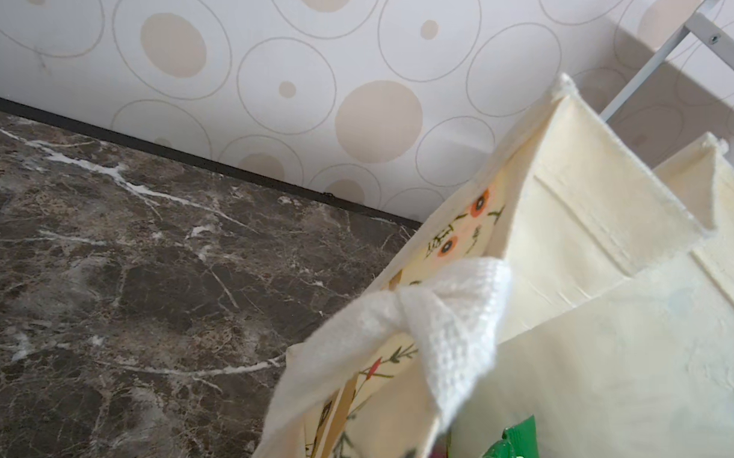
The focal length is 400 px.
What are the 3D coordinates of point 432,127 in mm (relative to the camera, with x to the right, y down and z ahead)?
(81, -114, 501)

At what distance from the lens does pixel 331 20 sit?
0.402 metres

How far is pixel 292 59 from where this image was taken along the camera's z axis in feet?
1.394

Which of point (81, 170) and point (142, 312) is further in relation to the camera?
point (81, 170)

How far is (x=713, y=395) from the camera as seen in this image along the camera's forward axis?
19.8cm

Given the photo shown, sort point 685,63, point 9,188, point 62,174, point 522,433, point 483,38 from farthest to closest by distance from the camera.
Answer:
point 685,63 > point 483,38 > point 62,174 > point 9,188 > point 522,433

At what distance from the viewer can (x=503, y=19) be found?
417 millimetres

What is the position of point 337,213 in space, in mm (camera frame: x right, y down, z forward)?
(-36, -16, 504)

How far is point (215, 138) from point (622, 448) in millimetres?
467

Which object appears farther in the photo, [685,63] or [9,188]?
[685,63]

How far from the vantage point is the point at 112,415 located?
280 mm

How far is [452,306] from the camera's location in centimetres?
8.4

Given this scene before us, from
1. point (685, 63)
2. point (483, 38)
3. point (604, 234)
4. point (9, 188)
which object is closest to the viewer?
point (604, 234)

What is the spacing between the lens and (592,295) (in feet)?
0.518

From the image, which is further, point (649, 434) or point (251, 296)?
point (251, 296)

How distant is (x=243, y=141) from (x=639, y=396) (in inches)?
17.27

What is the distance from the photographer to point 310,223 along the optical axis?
47.4cm

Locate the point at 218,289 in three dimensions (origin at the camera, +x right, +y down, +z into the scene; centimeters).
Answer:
(-13.7, 5.3, 37.4)

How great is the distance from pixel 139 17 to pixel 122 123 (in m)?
0.115

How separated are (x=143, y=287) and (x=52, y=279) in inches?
2.47

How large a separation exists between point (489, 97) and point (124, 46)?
38.3 cm

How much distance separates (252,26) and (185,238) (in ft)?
0.659

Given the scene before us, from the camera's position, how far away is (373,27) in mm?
411
